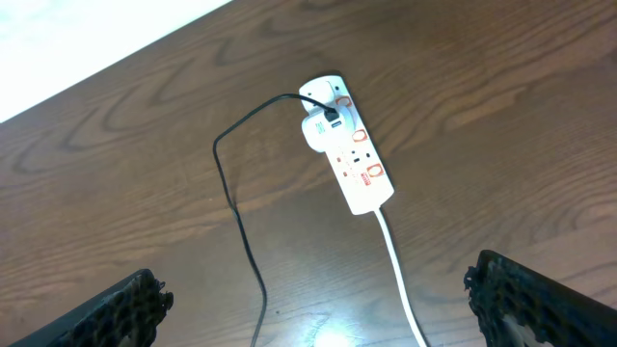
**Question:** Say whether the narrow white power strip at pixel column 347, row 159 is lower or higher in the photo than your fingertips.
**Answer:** In the photo, the narrow white power strip at pixel column 347, row 159 appears higher than the fingertips.

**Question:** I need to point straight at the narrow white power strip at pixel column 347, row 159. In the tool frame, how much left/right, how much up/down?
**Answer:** The gripper should go 5.7 centimeters right and 9.6 centimeters down.

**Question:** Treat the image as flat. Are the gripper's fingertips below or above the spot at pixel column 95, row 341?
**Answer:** In the image, the gripper's fingertips are above the spot at pixel column 95, row 341.

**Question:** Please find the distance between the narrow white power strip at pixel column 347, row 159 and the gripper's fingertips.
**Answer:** Close to 35.5 centimeters.

